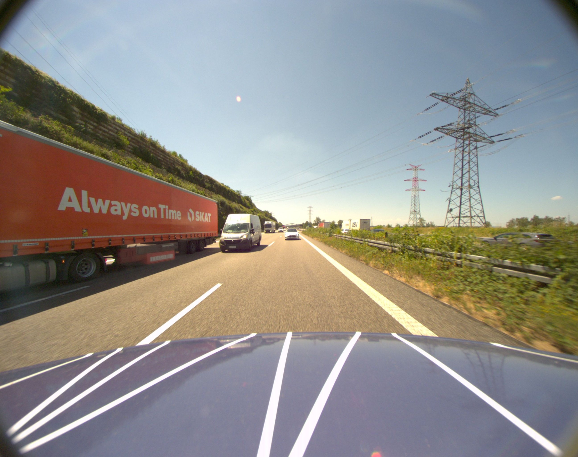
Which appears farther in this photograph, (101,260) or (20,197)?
(101,260)

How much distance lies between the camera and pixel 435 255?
6111mm

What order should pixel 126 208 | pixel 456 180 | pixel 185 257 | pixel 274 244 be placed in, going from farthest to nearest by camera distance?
1. pixel 456 180
2. pixel 274 244
3. pixel 185 257
4. pixel 126 208

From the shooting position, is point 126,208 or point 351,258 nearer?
point 126,208

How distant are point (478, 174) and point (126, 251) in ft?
228

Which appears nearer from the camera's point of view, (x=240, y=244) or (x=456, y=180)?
(x=240, y=244)

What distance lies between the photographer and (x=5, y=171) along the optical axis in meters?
4.53

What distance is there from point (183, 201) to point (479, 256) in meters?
13.4

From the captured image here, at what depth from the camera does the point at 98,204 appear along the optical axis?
6761mm

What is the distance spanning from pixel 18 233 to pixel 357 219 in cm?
5285

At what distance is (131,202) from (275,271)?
6413 mm

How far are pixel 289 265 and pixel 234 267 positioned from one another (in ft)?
7.84

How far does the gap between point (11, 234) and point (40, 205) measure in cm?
88

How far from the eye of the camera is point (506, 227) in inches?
1043

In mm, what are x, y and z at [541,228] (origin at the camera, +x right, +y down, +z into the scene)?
(27943, -230, 22544)

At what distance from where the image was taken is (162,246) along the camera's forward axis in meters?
10.6

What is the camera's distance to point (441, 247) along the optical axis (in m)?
6.38

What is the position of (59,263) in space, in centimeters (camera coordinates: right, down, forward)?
(-662, 93, 583)

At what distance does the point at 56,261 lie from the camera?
6241 mm

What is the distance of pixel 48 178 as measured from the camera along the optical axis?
211 inches

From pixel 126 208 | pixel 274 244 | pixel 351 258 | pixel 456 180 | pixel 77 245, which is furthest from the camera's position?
pixel 456 180

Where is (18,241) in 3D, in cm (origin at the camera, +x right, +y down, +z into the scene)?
(-636, 24, 476)

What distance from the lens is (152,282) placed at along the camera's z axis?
6.62 m
